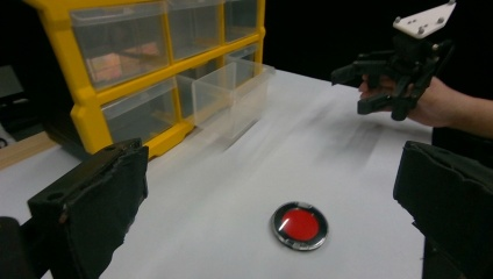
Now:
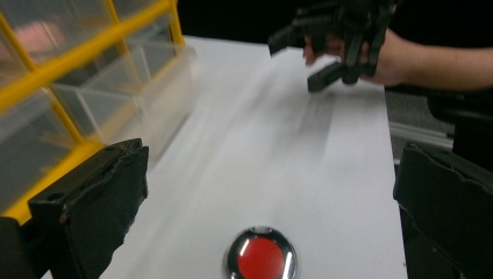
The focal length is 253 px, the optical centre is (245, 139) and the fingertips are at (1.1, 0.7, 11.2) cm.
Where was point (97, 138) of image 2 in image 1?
[191, 120]
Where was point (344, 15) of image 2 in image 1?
[397, 60]
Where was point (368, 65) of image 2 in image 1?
[410, 98]
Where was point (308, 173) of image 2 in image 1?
[348, 178]
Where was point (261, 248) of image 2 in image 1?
[301, 217]
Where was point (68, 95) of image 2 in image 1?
[184, 85]
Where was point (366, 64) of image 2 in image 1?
[409, 97]
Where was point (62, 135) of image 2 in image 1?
[168, 114]
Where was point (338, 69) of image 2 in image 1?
[384, 98]
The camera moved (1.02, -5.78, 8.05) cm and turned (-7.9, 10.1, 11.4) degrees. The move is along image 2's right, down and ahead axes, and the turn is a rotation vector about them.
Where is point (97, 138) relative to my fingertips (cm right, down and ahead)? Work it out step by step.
Same point in image 1: (191, 120)
Lens distortion: small
Corrected for the turn = (191, 120) rotated by (7.9, -10.1, -11.4) degrees = (134, 99)
Parallax in y = 99 − 138 = -39 px
Pixels from centre = 99 − 139 = -40 px
Depth = (focal length × move down − pixels from centre × move ahead) ÷ parallax = (253 × (-5.78) − (-40) × 8.05) ÷ (-39) = (-1462.34 − (-322)) ÷ (-39) = -1140.34 ÷ (-39) = 29.2 cm
Right of the camera ≈ -17.3 cm
Down from the camera ≈ 0.0 cm
From the fingertips = (right, down, depth) − fingertips = (-17.3, 0.0, 29.2) − (1.1, 0.7, 11.2) = (-18.4, -0.7, 18.0) cm
Would the fingertips close on that exact spot? no
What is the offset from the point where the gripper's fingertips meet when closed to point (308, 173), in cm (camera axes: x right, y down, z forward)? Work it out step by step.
Same point in image 1: (348, 178)
Lens distortion: small
Corrected for the turn = (348, 178) rotated by (7.9, -10.1, -11.4) degrees = (301, 126)
Parallax in y = 126 − 173 = -47 px
Pixels from centre = 126 − 139 = -13 px
Depth = (focal length × move down − pixels from centre × move ahead) ÷ parallax = (253 × (-5.78) − (-13) × 8.05) ÷ (-47) = (-1462.34 − (-104.65)) ÷ (-47) = -1357.69 ÷ (-47) = 28.9 cm
Right of the camera ≈ 7.3 cm
Down from the camera ≈ 4.0 cm
From the fingertips = (right, down, depth) − fingertips = (7.3, 4.0, 28.9) − (1.1, 0.7, 11.2) = (6.2, 3.3, 17.7) cm
Would the fingertips close on that exact spot? no
